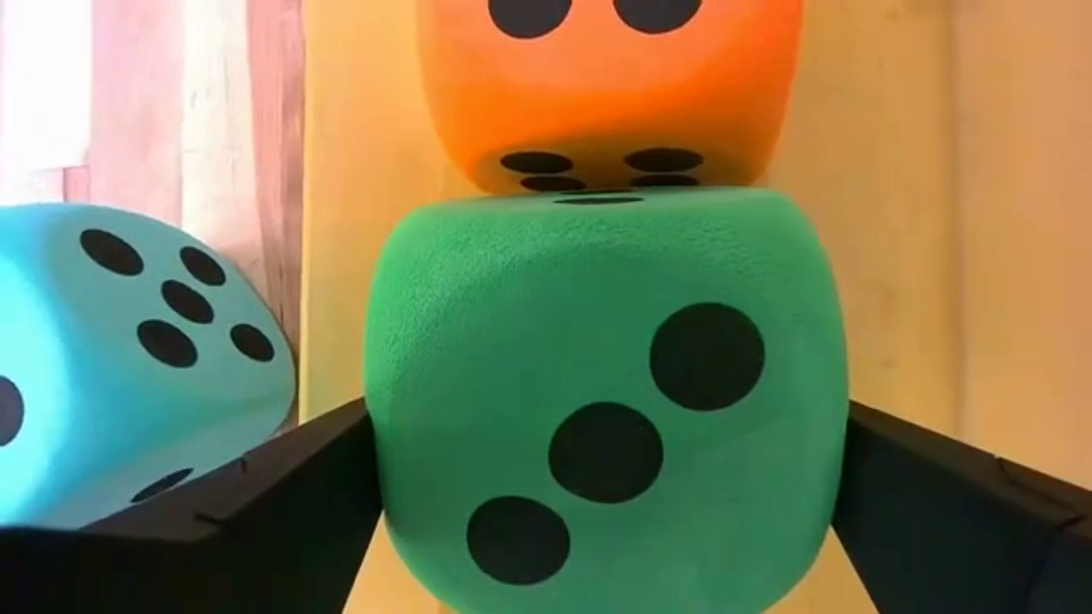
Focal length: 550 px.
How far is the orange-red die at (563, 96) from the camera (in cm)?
11.0
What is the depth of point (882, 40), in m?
0.173
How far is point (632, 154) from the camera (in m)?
0.111
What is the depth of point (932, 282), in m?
0.168
